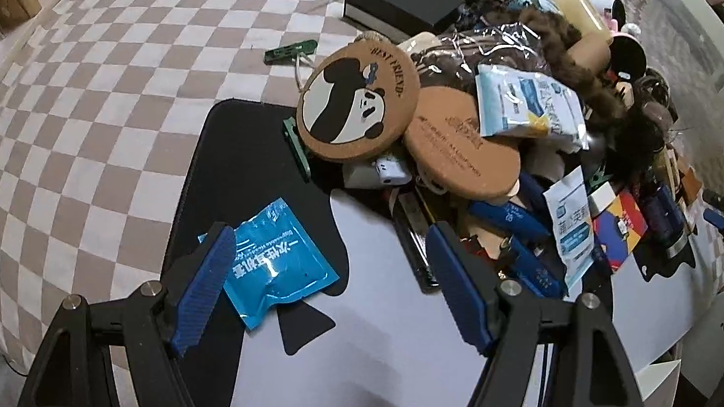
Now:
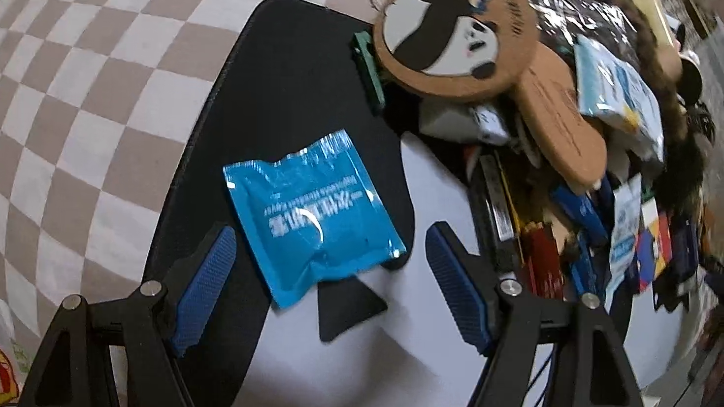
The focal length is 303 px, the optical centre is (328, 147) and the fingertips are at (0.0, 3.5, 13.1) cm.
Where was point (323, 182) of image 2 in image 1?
[268, 237]
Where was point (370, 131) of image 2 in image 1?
[302, 195]
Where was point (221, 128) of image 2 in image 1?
[195, 209]
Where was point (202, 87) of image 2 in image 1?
[178, 181]
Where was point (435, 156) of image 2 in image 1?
[360, 203]
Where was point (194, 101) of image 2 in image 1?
[173, 192]
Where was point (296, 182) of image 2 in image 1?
[249, 240]
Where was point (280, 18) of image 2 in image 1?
[228, 119]
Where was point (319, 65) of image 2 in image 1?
[260, 151]
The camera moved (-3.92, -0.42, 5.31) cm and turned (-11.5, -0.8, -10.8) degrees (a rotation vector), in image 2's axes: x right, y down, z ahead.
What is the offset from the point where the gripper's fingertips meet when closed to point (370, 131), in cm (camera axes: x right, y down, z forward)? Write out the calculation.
Same point in image 1: (302, 195)
Lens distortion: small
Corrected for the turn = (302, 195) rotated by (11.5, 0.8, 10.8) degrees = (304, 129)
Shift in x = 304 - 370 = -66 px
Pixels from centre = 304 - 328 = -24 px
Depth = (focal length * move right - pixels from centre * move ahead) / shift = (303 * (-3.92) - (-24) * 5.31) / (-66) = (-1187.76 - (-127.44)) / (-66) = -1060.32 / (-66) = 16.1 cm
Right of the camera = (x - centre x) * depth / focal length = (370 - 328) * 16.1 / 303 = 2.2 cm
Down from the camera = (y - centre y) * depth / focal length = (131 - 147) * 16.1 / 303 = -0.9 cm
From the fingertips = (right, down, depth) - fingertips = (2.2, -0.9, 16.1) - (0.0, 3.5, 13.1) = (2.2, -4.4, 3.0) cm
If I closed now, would that point be between the fingertips? no
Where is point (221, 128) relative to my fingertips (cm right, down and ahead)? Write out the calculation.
Same point in image 1: (195, 209)
Lens distortion: too large to triangulate
Depth: about 14.7 cm
Right of the camera: about -5.4 cm
Down from the camera: about -0.9 cm
From the fingertips = (right, down, depth) - fingertips = (-5.4, -0.9, 14.7) - (0.0, 3.5, 13.1) = (-5.4, -4.4, 1.6) cm
If I closed now, would that point be between the fingertips? no
